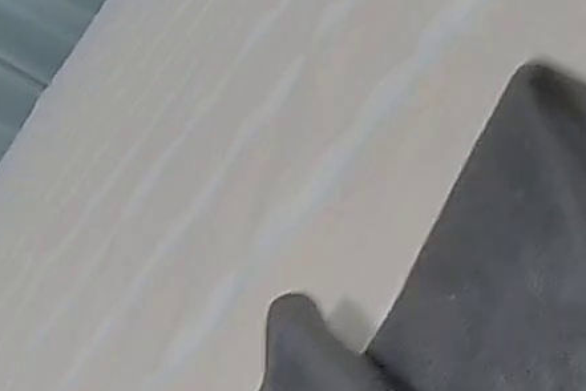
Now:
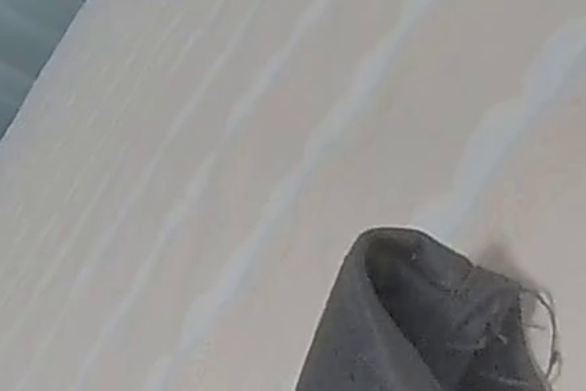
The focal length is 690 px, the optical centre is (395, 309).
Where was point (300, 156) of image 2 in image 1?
[410, 50]
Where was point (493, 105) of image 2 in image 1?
out of view
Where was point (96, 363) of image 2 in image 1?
[149, 278]
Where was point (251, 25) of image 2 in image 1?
out of view
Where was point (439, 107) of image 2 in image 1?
out of view
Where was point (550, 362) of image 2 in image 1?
out of view
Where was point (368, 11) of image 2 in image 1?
out of view
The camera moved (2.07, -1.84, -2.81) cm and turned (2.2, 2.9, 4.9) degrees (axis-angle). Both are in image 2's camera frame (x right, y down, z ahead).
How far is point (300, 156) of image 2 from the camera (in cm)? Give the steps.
In image 1: (410, 50)
Lens distortion: too large to triangulate
Depth by eye: about 23.6 cm
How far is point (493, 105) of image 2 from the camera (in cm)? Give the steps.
In image 1: out of view, so can't triangulate
Depth by eye: about 17.4 cm
